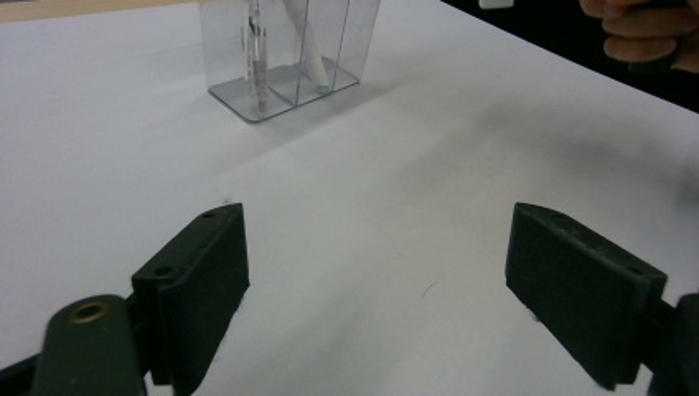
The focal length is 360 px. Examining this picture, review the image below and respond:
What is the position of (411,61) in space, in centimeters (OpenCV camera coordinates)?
(6.9, -14.8, 38.8)

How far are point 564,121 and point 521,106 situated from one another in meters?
0.044

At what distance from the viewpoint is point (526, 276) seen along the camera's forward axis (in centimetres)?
8.9

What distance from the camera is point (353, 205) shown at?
0.221 metres

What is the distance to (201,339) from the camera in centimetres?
7.2

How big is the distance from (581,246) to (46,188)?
0.237m

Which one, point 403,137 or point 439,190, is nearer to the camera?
point 439,190

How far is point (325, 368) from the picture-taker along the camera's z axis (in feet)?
0.494

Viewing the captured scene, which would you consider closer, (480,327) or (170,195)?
(480,327)

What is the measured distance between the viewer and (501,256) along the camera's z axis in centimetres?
21.5

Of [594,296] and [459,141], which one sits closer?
[594,296]

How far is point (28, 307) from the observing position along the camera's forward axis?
14.5 centimetres

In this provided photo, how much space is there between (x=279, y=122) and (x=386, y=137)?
0.272 feet

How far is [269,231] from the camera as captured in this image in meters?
0.195

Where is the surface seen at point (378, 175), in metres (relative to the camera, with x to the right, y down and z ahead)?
(0.021, -0.015, 0.246)

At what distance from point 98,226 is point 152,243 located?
29 millimetres

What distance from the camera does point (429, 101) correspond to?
334 mm

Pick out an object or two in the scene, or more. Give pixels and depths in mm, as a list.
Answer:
- white stick (307,50): 253 mm
- pen (259,50): 221 mm
